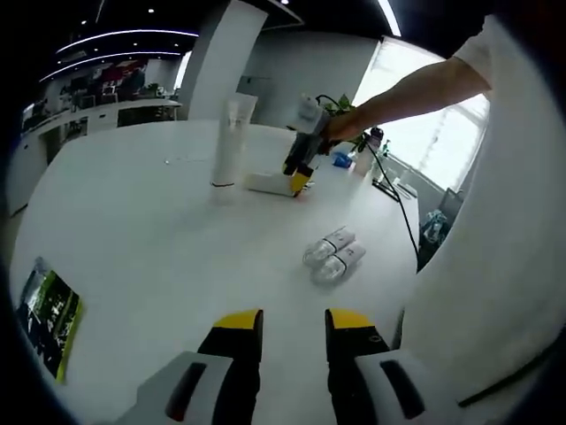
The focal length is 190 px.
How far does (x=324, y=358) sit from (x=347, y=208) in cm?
37.6

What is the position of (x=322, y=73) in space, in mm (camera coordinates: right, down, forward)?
(450, -2171, 2026)

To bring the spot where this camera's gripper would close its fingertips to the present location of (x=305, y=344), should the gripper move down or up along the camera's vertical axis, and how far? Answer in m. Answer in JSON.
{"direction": "down", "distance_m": 0.073}

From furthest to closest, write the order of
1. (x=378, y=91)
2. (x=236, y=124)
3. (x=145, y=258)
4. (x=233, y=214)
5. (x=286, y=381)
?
(x=378, y=91)
(x=233, y=214)
(x=236, y=124)
(x=145, y=258)
(x=286, y=381)

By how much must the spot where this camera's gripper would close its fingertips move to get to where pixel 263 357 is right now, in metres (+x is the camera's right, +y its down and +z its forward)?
(-0.023, 0.073, 0.016)

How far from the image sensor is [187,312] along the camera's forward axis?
0.486ft

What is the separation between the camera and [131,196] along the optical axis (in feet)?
0.770

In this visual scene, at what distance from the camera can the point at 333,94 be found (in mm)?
2081

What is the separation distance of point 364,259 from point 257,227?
0.195 metres

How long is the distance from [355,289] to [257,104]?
11.088 ft

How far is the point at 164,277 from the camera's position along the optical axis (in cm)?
16.5

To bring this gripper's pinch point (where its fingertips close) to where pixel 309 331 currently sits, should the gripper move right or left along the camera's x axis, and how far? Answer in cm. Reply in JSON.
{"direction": "right", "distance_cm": 2.2}

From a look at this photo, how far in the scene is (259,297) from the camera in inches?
7.62

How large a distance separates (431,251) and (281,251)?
1515 millimetres

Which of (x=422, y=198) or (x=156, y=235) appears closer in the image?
(x=156, y=235)

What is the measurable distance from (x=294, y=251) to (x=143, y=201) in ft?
0.866

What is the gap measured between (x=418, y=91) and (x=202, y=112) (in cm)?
268.6

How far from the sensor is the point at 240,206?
319mm

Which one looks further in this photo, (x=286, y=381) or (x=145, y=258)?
(x=145, y=258)

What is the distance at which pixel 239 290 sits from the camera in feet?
0.630

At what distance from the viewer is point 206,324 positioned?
147 millimetres

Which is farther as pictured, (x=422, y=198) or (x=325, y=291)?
(x=422, y=198)

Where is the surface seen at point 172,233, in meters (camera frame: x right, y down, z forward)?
(-0.160, 0.012, 0.217)

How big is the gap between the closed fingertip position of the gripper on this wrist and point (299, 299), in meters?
0.093

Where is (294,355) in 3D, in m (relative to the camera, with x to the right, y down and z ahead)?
(0.004, 0.128, 0.151)

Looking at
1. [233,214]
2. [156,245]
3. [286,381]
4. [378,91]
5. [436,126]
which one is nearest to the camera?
[286,381]

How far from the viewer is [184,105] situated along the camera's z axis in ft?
6.291
